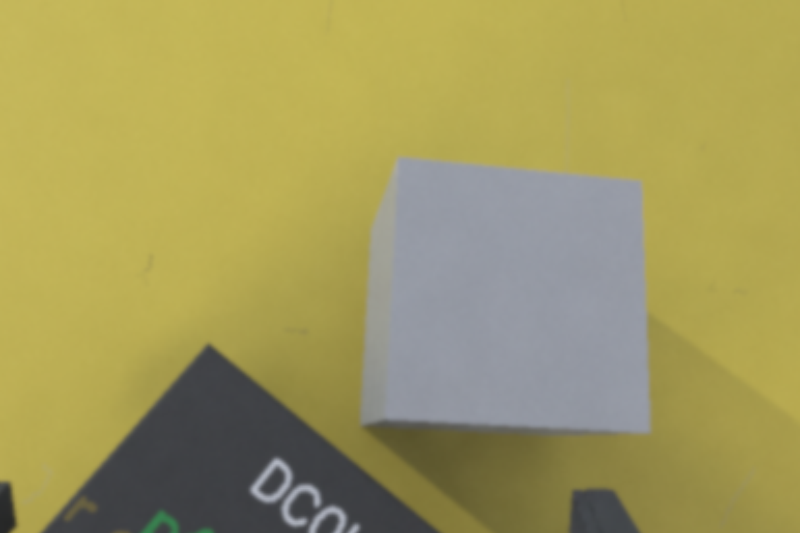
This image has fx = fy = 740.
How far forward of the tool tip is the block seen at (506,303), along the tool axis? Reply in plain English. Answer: 0.009 metres in the pointing direction.
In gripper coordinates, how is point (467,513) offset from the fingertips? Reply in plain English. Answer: 0.035 metres to the right, 0.022 metres down and 0.032 metres forward to get there.
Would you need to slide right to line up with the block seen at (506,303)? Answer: Yep
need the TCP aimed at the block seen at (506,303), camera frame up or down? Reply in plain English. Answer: Up from the camera's view.
